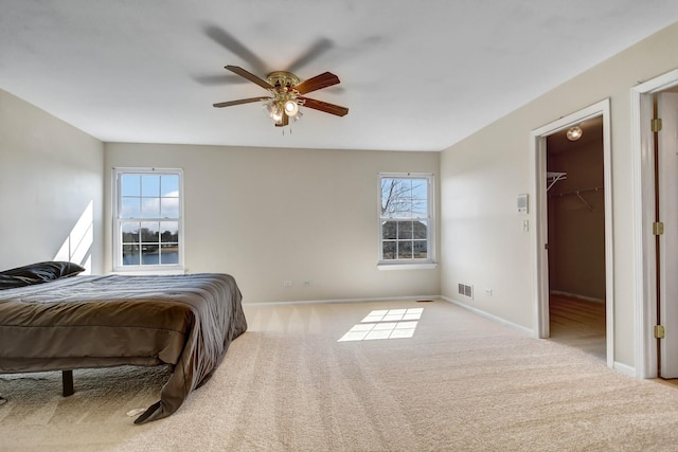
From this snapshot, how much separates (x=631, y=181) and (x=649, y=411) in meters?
1.56

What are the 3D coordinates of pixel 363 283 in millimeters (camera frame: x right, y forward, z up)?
(403, 5375, -926)

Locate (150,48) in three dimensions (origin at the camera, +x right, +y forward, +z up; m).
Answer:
(-1.36, 2.40, 1.28)

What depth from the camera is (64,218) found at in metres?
3.94

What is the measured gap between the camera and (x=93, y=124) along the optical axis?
4062 mm

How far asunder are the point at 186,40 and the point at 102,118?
2.28 meters

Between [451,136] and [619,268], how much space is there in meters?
2.73

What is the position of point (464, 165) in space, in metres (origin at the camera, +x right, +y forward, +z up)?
(1.84, 4.87, 0.89)

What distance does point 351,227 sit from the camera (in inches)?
211

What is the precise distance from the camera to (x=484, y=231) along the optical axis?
14.3 ft

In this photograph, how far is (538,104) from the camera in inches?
133

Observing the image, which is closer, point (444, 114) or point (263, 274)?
point (444, 114)

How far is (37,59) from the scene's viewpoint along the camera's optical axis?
2553 millimetres

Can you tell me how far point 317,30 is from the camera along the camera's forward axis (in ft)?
7.21

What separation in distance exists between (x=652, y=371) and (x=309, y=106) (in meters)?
3.36

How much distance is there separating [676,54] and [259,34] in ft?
9.10

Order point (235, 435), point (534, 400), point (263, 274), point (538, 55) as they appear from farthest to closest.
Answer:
point (263, 274) > point (538, 55) > point (534, 400) > point (235, 435)

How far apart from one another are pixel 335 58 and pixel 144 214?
3.92m

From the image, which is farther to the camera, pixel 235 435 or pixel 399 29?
pixel 399 29

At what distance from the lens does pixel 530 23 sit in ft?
7.00

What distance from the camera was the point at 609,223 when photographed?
8.73 feet

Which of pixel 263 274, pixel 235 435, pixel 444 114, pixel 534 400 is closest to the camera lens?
pixel 235 435

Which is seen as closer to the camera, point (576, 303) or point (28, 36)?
point (28, 36)
